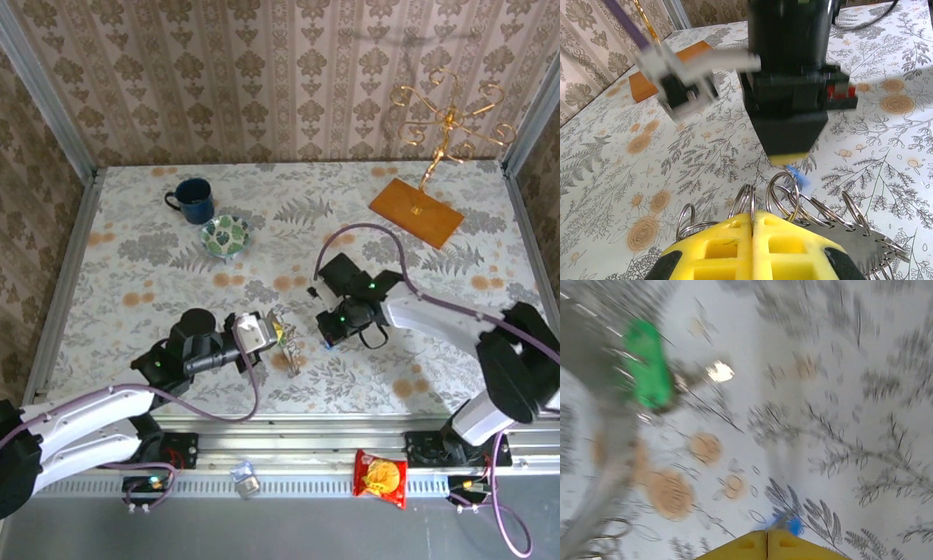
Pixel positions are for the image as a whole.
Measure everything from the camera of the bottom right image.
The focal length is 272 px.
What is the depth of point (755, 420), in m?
0.145
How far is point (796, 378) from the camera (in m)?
0.137
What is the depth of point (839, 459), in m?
0.138
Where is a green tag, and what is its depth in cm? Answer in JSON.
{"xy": [649, 371], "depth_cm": 15.3}
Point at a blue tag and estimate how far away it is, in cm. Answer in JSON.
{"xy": [794, 525], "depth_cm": 14.7}
